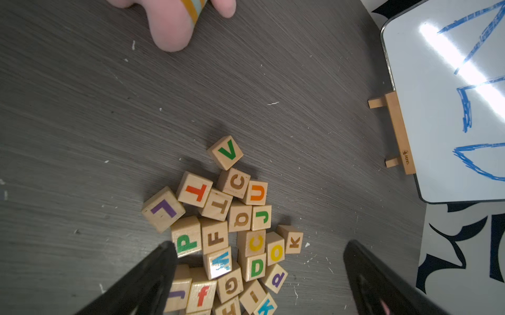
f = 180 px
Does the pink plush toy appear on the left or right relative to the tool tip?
The pink plush toy? left.
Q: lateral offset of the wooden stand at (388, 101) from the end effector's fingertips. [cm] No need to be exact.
29 centimetres right or so.
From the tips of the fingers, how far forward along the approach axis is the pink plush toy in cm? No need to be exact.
Approx. 14 centimetres.
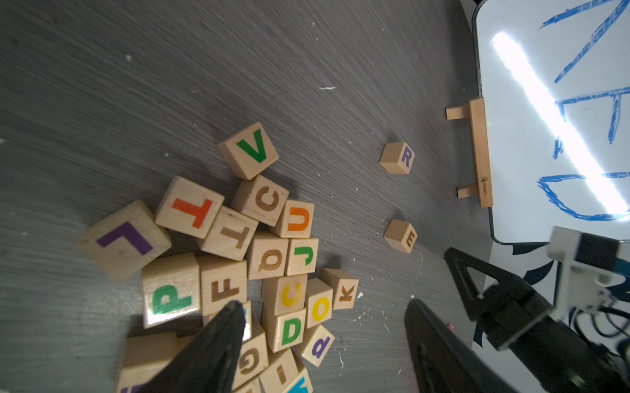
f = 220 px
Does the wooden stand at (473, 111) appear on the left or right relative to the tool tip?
The wooden stand? right.
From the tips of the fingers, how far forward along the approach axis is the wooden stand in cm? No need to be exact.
Approx. 32 centimetres.
